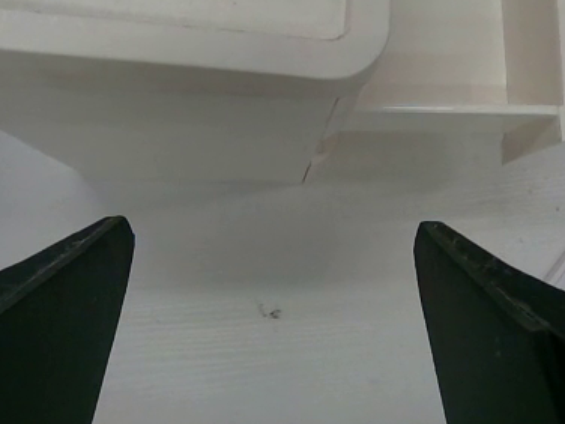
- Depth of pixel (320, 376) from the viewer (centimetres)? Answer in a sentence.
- Seen from the camera, pixel (320, 376) lies at a depth of 43.5 centimetres.
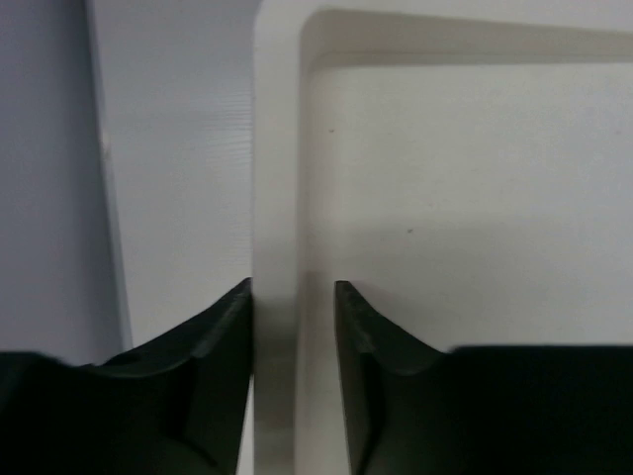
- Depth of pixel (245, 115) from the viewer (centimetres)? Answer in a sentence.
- Seen from the camera, pixel (245, 115) lies at a depth of 39.1 centimetres.
